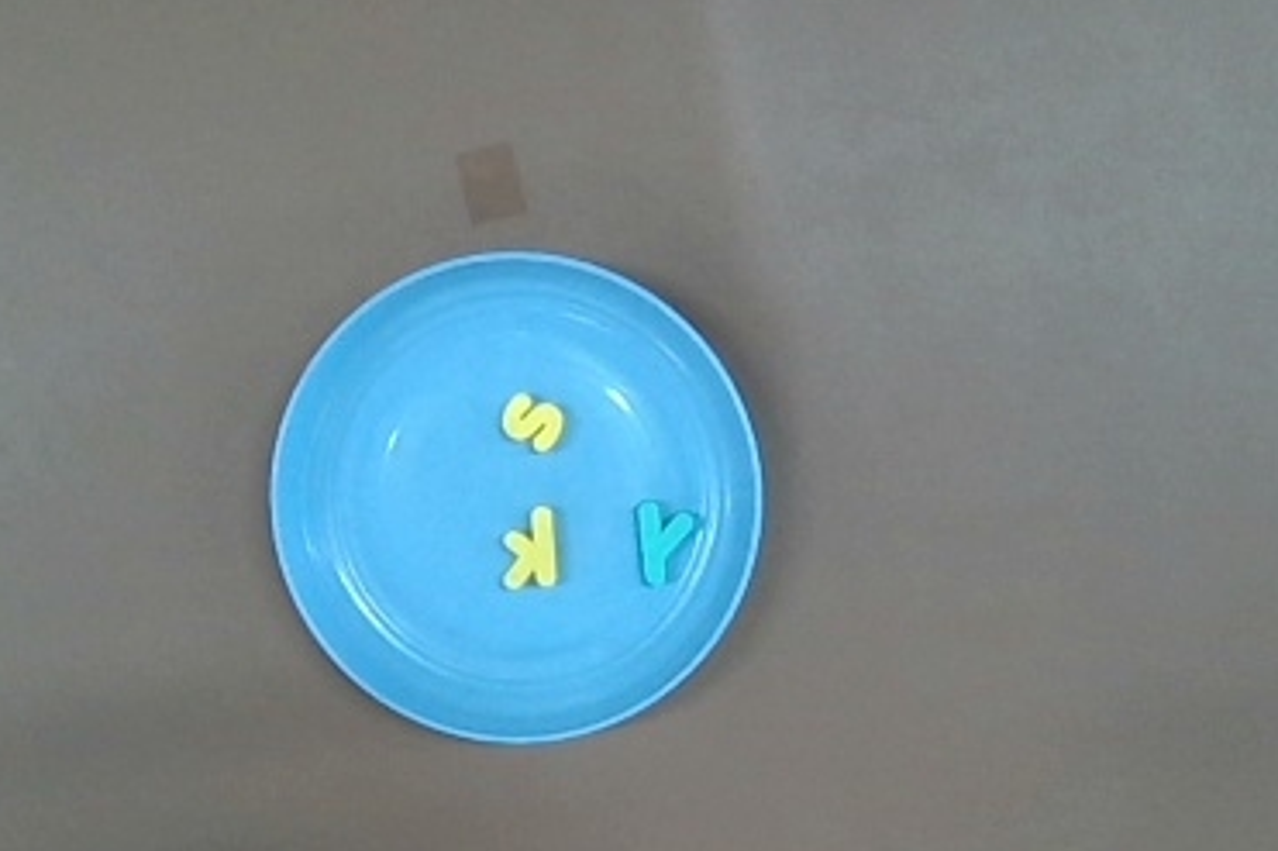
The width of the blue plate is 7.8 inches.
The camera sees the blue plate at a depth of 22.1 inches.
